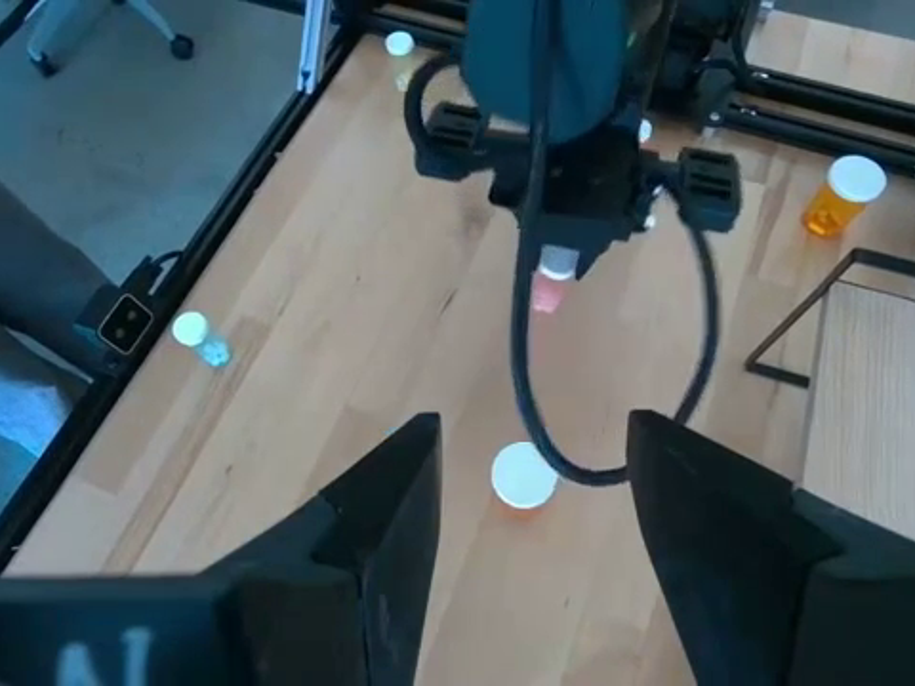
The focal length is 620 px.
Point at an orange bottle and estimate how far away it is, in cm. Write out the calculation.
Location: (854, 187)
Opposite edges: (826, 181), (858, 213)
Span in the image = √((858 − 826)² + (213 − 181)²) = 45 px
Actual span ≈ 4.1 cm
Distance from the camera = focal length × actual span / span in the image = 620 × 4.1 / 45 = 56.5 cm
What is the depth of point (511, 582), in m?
0.461
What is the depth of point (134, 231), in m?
1.612
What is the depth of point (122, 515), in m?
0.493
